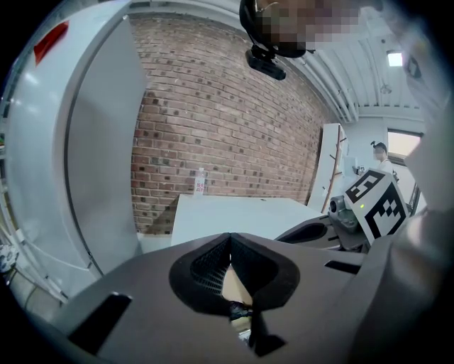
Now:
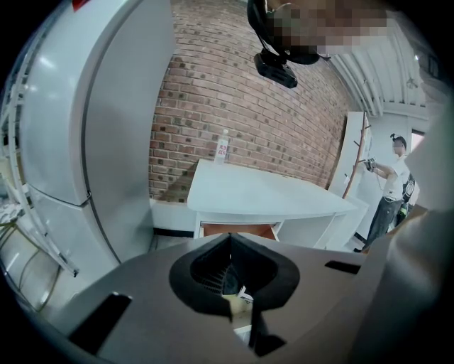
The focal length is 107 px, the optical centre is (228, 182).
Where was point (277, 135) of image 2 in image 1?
[253, 162]
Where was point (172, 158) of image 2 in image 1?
[154, 195]
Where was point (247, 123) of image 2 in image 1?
[223, 156]
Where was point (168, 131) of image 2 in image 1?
[147, 171]
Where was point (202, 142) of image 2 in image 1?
[181, 179]
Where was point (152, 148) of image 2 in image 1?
[134, 188]
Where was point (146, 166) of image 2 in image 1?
[130, 204]
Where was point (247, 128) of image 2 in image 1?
[223, 160]
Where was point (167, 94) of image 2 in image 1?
[142, 133]
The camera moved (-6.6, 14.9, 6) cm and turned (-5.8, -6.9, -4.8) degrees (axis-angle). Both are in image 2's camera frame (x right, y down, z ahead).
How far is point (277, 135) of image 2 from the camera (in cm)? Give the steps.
In image 1: (253, 162)
Lens distortion: too large to triangulate
Depth: about 80.7 cm
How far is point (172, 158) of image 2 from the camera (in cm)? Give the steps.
In image 1: (154, 195)
Lens distortion: too large to triangulate
Depth: about 68.2 cm
